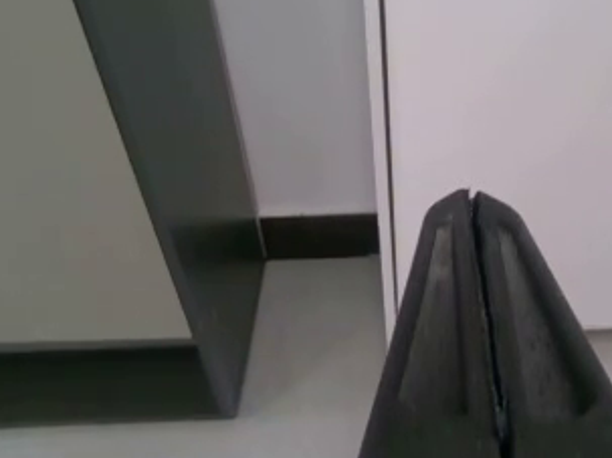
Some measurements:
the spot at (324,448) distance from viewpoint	26.3 in
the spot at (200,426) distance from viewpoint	27.9 in
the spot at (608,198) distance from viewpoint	18.9 in
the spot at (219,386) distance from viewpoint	26.3 in
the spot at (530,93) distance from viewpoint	17.1 in
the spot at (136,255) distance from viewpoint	22.1 in
